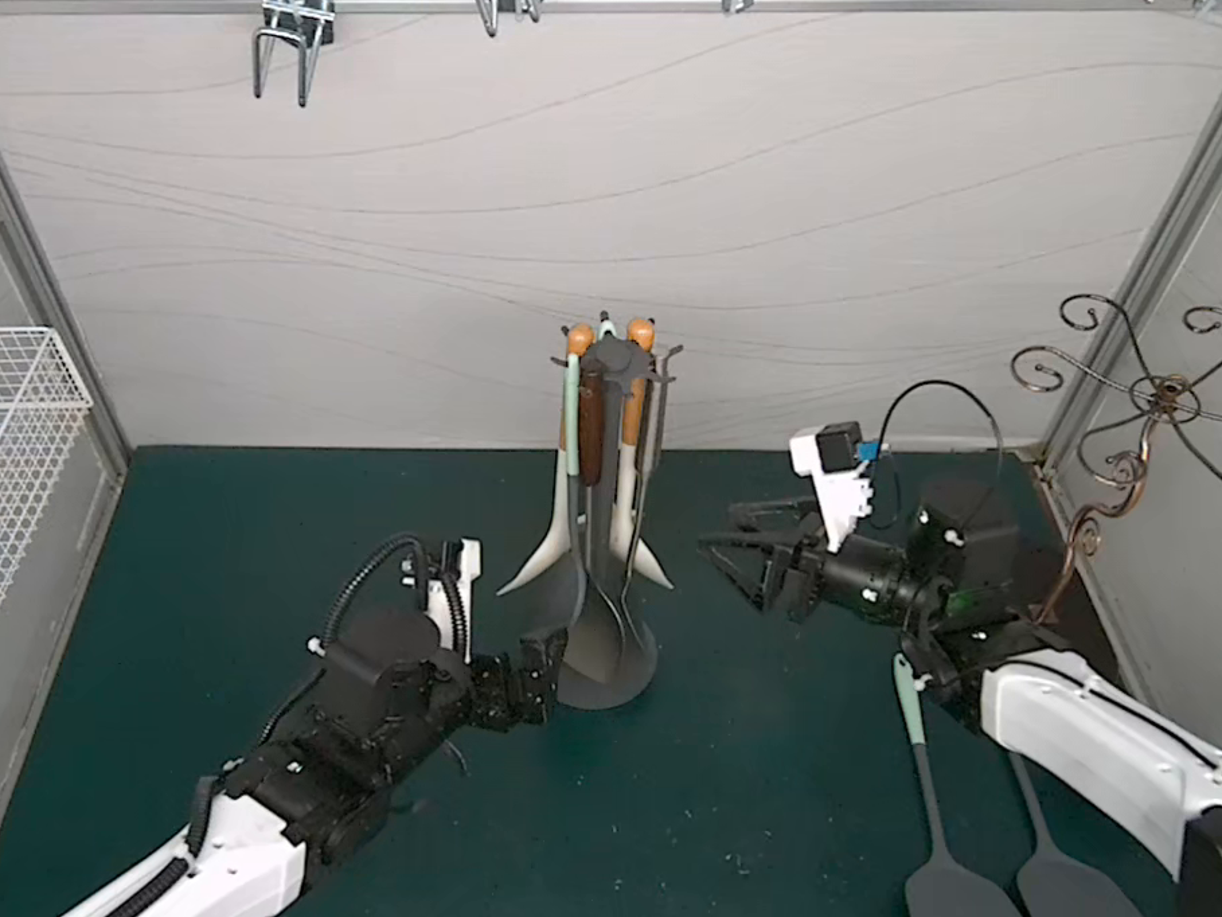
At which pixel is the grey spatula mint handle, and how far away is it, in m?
(949, 906), 0.853 m
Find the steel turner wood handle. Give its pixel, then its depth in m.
(602, 363), 0.737 m
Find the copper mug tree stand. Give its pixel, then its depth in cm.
(1131, 432), 86.4 cm
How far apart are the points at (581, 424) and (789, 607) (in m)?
0.212
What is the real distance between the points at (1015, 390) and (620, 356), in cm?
36.2
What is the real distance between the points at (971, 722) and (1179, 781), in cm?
15.8
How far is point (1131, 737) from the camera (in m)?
0.545
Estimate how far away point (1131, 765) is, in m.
0.530
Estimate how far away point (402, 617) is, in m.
0.630
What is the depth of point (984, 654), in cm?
65.1
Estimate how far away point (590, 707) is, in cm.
99.5
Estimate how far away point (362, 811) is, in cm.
59.3
